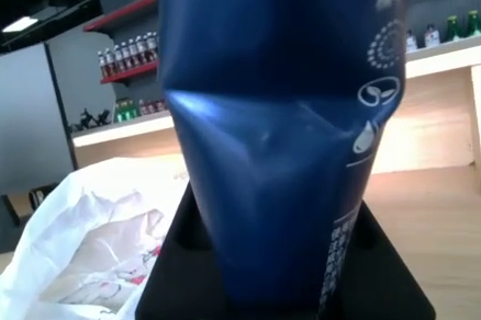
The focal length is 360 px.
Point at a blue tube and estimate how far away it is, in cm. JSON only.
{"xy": [281, 36], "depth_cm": 4.7}
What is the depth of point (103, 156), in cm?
81.3
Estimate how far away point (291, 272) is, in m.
0.063
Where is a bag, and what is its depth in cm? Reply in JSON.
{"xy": [69, 285], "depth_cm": 50.3}
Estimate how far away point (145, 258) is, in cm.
53.0
